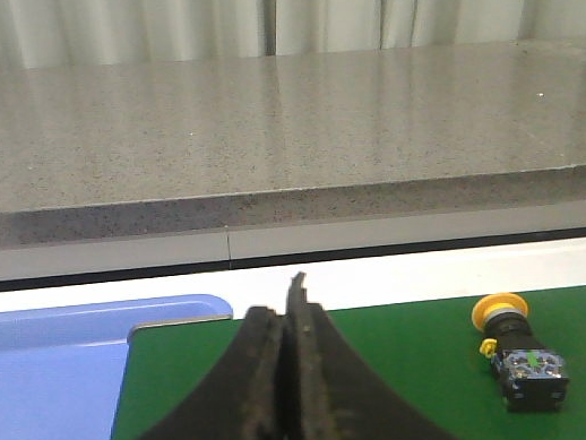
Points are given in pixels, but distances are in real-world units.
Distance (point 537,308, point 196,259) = 0.352 m
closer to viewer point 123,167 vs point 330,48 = point 123,167
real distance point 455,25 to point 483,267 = 0.777 m
